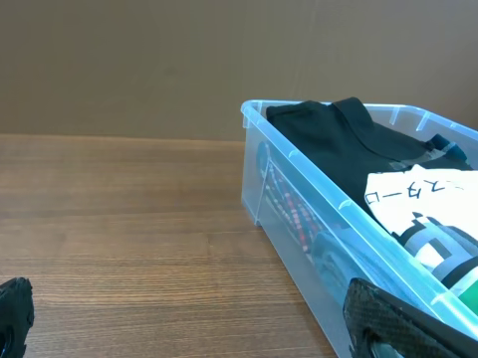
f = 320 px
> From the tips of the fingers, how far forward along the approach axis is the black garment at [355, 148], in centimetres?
It's 28.3 cm.
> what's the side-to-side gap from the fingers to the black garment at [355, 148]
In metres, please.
It's 0.190 m to the right.
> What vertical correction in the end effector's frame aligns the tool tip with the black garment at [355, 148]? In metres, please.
It's 0.061 m down.
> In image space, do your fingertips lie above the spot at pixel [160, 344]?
Yes.
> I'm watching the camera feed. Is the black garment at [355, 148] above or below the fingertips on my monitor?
The black garment at [355, 148] appears above the fingertips in the photo.
